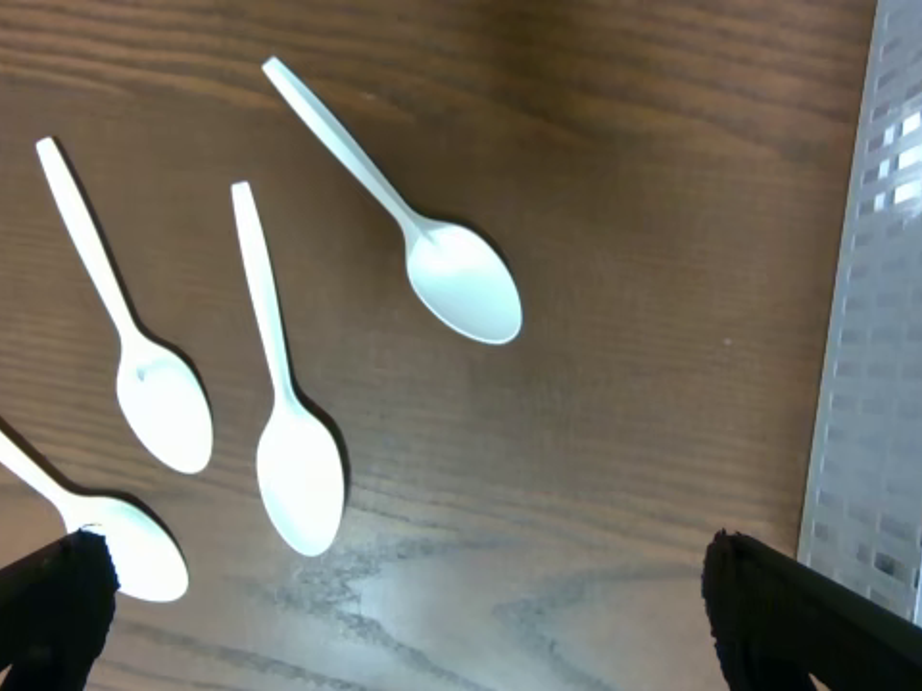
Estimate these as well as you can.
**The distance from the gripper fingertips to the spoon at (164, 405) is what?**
Something like 216 mm.

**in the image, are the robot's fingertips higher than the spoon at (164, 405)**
No.

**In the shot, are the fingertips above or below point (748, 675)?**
In the shot, the fingertips are above point (748, 675).

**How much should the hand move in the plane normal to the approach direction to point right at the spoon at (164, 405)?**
It's 108 mm left and 76 mm down in the gripper's frame.

